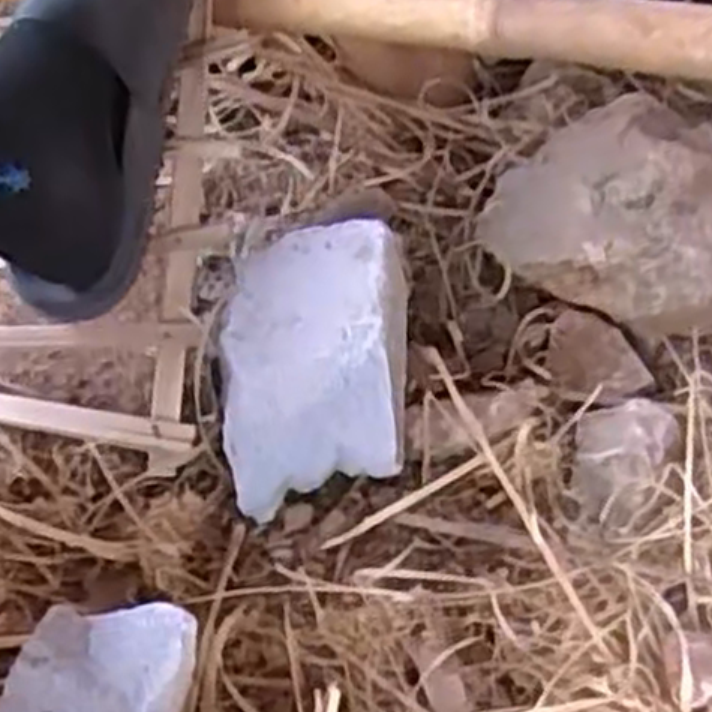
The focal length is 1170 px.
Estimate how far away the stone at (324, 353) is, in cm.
66.8
